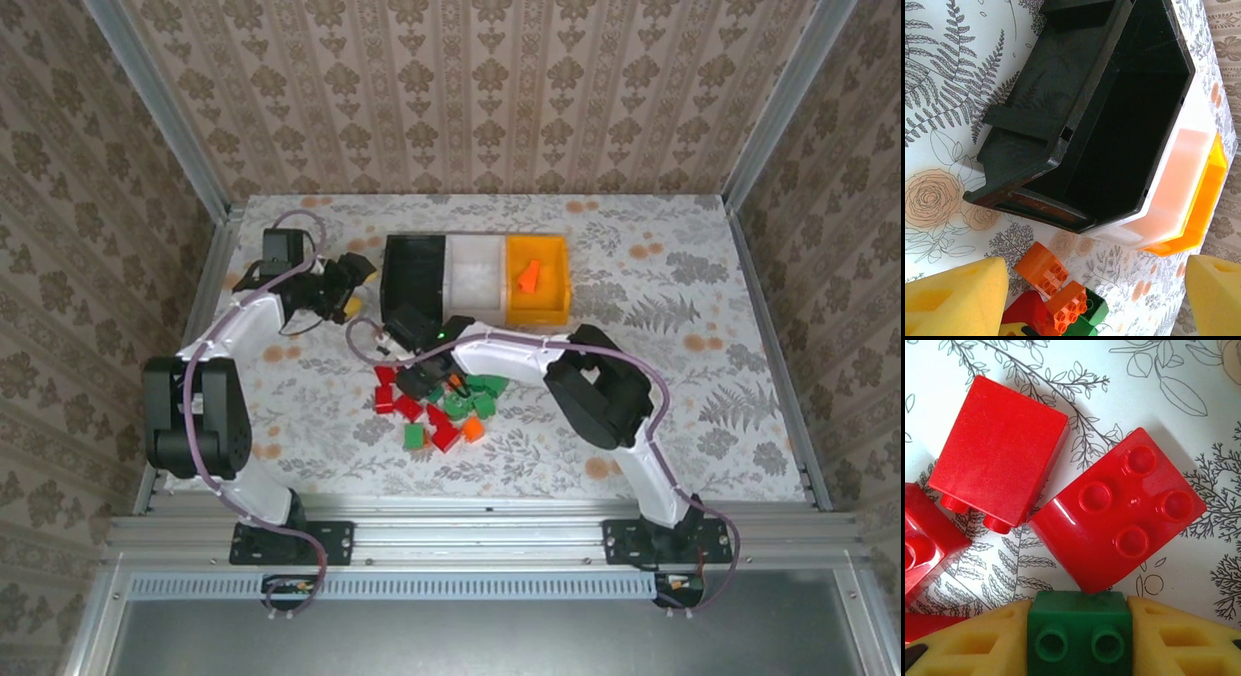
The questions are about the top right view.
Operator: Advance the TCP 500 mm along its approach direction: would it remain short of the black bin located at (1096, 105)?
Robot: no
